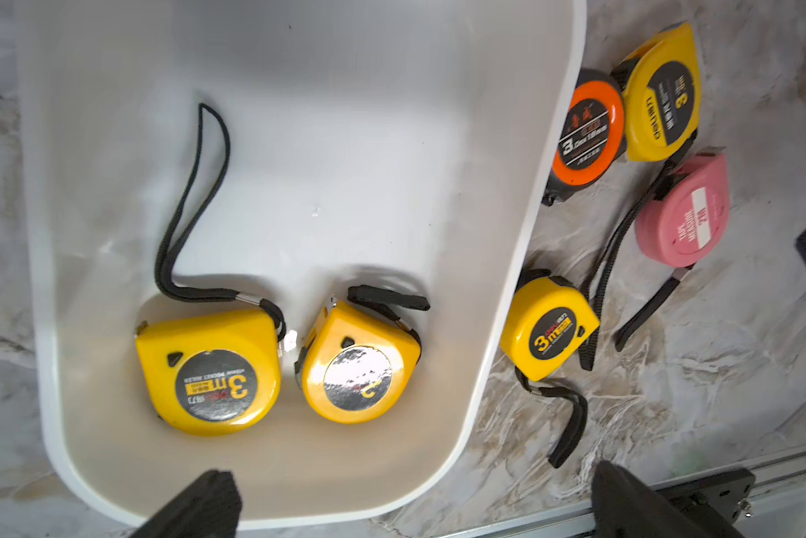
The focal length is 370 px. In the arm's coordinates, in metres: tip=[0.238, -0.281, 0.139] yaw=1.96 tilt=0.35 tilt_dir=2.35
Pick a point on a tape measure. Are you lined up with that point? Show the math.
Tape measure: at (360, 354)
Where the gripper would land: (349, 313)
Offset right in the image: about 0.003 m
Offset up in the image: about -0.021 m
Image right, in the arm's axes = (cos(yaw), sin(yaw)) = (cos(1.96), sin(1.96)) = (-0.379, 0.925)
Image up, in the arm's axes = (-sin(yaw), cos(yaw)) = (-0.925, -0.379)
Move = offset right * image right + offset up * image up = 0.003 * (-0.379, 0.925) + (-0.021) * (-0.925, -0.379) = (0.018, 0.011) m
Target = tip + move = (0.238, -0.281) + (0.018, 0.011) = (0.256, -0.270) m
Length of the move = sqrt(0.018^2 + 0.011^2) = 0.021 m
Lined up (within 0.02 m)? 0.021 >= 0.02, so no
